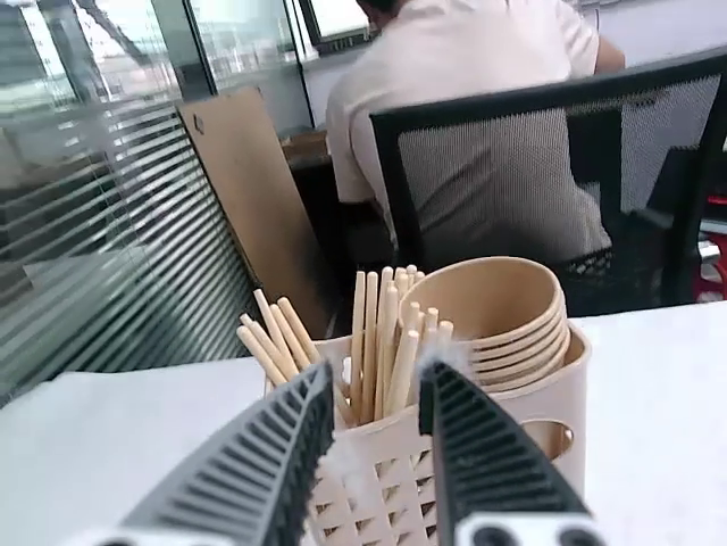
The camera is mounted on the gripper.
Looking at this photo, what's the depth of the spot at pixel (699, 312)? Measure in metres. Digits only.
0.461
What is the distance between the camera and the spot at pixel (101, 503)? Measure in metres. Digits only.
0.409
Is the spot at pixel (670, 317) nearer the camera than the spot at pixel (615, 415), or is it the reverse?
spot at pixel (615, 415)
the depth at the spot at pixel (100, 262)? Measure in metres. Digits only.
0.787
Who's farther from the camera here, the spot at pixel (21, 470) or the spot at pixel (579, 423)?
spot at pixel (21, 470)
